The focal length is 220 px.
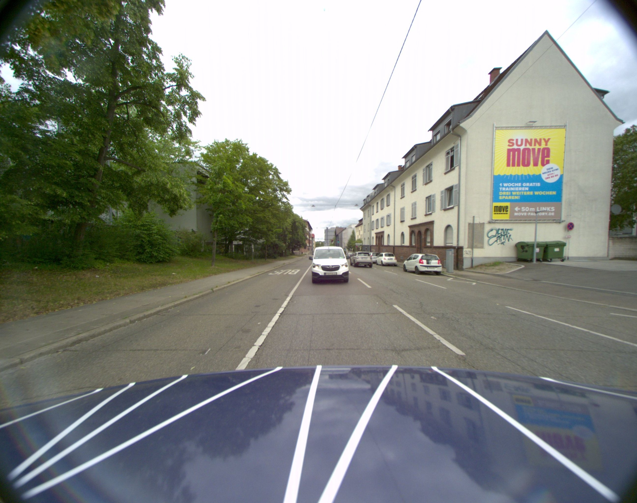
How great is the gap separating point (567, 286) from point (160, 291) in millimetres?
17328

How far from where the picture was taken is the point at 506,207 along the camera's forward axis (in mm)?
16069

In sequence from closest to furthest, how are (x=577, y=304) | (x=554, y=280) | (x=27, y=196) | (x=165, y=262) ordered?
(x=27, y=196) < (x=577, y=304) < (x=554, y=280) < (x=165, y=262)

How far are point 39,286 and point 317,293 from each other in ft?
29.2

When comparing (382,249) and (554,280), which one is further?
(382,249)

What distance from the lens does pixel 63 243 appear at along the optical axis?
8587 millimetres

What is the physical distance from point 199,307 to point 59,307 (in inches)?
127

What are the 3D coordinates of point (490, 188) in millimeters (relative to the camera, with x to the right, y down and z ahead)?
(12298, -4744, 16138)

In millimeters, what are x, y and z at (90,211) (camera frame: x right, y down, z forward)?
(-8811, -1630, 8589)

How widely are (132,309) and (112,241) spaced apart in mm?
6598

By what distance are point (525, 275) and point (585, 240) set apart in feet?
28.1

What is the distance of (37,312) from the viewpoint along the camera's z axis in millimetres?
5316

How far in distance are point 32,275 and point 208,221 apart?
1765 cm

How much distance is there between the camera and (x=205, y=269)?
1491 centimetres

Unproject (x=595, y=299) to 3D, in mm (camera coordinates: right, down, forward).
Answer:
(9789, 1609, 7952)

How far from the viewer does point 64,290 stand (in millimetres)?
7069

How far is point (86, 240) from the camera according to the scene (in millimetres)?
9602

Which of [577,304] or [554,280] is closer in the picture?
[577,304]

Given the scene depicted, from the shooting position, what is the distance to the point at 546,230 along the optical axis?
53.4ft

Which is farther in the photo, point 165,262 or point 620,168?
point 620,168

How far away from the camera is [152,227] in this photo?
43.2ft

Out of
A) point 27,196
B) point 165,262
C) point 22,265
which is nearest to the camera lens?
point 27,196

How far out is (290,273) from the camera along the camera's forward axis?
16683 millimetres
